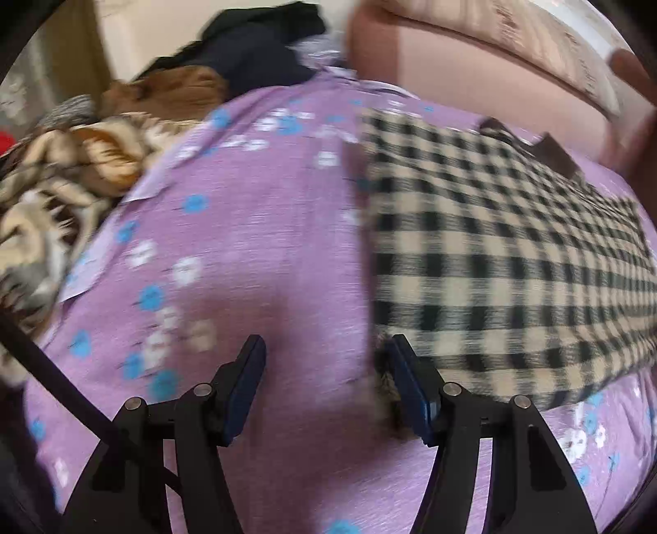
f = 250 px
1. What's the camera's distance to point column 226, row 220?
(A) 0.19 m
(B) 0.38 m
A
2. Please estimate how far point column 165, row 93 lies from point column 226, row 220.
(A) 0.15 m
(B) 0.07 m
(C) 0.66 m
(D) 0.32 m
D
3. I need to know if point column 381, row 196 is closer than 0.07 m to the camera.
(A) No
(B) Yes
A
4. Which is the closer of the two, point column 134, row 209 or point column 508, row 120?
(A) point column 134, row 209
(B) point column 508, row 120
A
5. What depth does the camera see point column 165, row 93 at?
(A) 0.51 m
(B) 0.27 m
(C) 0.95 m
B
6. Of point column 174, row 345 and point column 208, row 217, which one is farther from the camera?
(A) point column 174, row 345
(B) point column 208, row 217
B
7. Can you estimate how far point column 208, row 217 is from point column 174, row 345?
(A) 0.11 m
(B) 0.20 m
A
